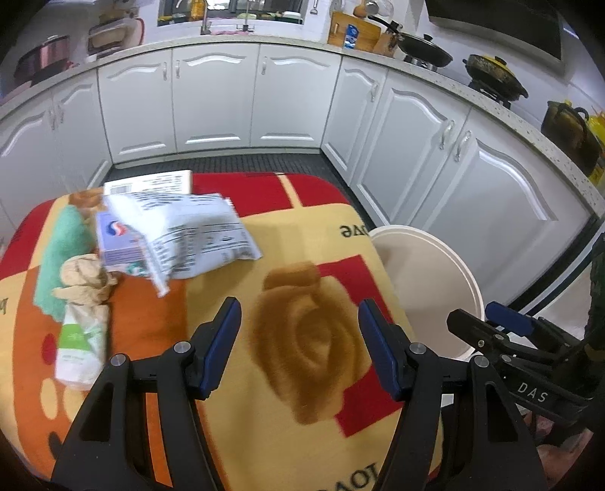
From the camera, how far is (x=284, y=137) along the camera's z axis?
4.363ft

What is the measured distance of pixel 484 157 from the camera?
446mm

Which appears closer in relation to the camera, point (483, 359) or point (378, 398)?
point (483, 359)

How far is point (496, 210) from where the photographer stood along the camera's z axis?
445 mm

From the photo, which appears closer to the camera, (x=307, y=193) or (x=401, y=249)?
(x=307, y=193)

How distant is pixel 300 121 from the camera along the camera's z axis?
4.168 ft

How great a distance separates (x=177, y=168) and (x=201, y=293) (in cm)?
126.2

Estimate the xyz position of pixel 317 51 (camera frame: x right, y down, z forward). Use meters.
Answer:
(0.097, -1.064, 0.930)

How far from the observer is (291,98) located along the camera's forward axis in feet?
3.721

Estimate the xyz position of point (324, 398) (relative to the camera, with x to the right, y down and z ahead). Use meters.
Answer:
(0.019, 0.113, 0.147)

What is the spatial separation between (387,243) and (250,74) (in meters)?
1.140

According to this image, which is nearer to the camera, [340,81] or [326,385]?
[326,385]

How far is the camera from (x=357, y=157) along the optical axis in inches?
42.26

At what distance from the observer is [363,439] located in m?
0.126

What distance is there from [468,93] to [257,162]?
1147 millimetres

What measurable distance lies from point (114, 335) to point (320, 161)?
145.8 centimetres

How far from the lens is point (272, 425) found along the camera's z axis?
5.04 inches

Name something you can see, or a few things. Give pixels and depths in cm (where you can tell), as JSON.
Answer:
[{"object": "white printed wrapper", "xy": [189, 234], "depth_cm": 15.4}, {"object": "green-white packet", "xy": [79, 348]}, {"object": "cream bin", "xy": [435, 272], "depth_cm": 42.2}, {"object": "purple-white carton", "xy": [119, 242], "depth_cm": 13.8}, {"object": "flowered cloth", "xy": [295, 340], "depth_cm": 17.6}, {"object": "white box", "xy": [151, 181], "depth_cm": 19.8}]
